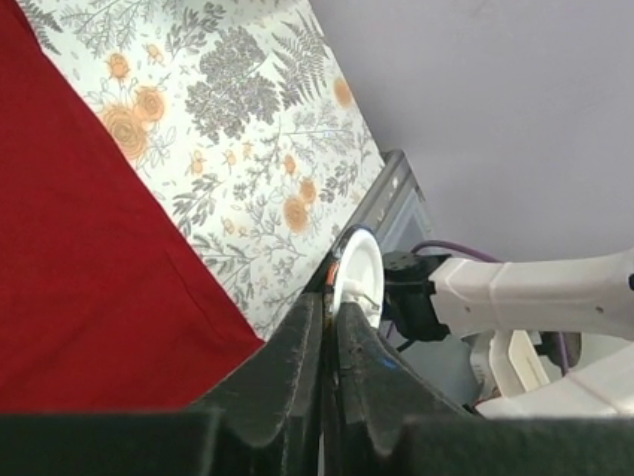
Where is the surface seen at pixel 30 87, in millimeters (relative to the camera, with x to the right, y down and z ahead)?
(-198, -104, 408)

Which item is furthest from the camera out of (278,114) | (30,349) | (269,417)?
(278,114)

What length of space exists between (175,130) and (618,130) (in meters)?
0.55

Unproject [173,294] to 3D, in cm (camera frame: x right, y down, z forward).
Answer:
(-11.6, 4.6, 48.1)

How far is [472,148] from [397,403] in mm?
787

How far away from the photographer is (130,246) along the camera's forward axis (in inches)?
17.91

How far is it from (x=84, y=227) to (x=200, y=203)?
12.4 centimetres

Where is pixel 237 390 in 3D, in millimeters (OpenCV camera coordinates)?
(-12, 22, 87)

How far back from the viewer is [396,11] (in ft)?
2.45

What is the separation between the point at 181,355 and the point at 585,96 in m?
0.58

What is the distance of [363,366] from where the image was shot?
0.10 m

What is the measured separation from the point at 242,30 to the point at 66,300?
35.1cm

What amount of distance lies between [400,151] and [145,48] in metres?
0.46

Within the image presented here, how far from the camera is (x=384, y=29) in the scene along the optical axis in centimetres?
76.6

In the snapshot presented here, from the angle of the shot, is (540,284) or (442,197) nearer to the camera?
(540,284)

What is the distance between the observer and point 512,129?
0.78 metres

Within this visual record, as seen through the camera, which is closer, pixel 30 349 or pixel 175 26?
pixel 30 349

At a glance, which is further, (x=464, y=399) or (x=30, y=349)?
(x=464, y=399)

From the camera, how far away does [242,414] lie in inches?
3.04

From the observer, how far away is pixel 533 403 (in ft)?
1.10

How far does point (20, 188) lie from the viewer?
0.39 meters

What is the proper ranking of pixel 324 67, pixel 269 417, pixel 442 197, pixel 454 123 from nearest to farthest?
pixel 269 417 < pixel 324 67 < pixel 454 123 < pixel 442 197

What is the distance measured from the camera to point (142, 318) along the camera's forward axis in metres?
0.45
